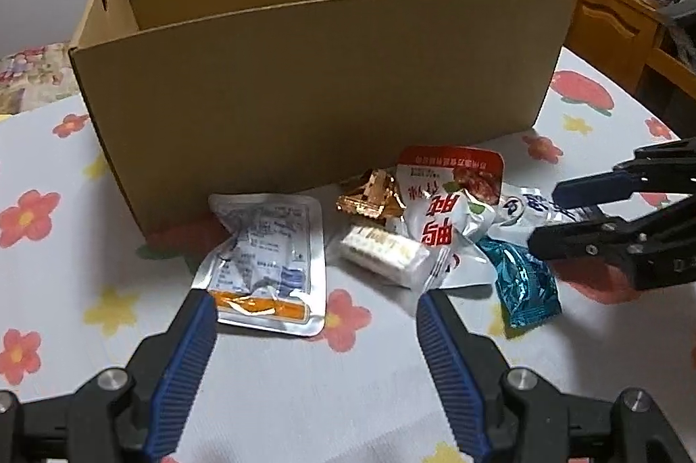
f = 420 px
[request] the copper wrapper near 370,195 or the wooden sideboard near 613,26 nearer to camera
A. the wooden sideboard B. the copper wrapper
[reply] B
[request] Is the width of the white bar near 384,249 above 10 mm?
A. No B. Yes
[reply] B
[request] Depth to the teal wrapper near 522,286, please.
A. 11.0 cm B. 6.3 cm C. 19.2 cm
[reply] C
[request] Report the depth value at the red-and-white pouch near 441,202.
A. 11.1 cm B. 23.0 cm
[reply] B
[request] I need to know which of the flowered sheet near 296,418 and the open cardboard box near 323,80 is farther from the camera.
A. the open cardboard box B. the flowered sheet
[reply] A
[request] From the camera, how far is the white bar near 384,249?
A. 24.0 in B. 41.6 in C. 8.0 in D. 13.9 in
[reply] C
